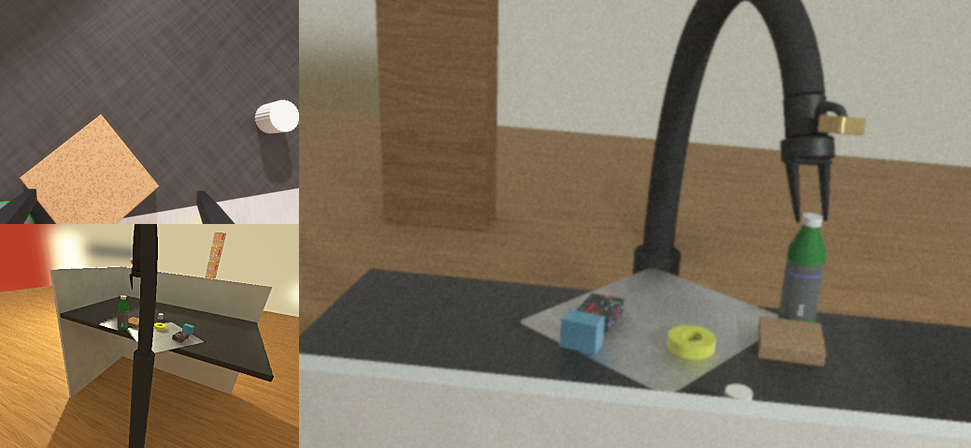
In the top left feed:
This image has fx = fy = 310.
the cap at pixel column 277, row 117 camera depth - 336 millimeters
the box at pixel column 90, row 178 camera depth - 302 millimeters
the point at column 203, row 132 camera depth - 351 millimeters
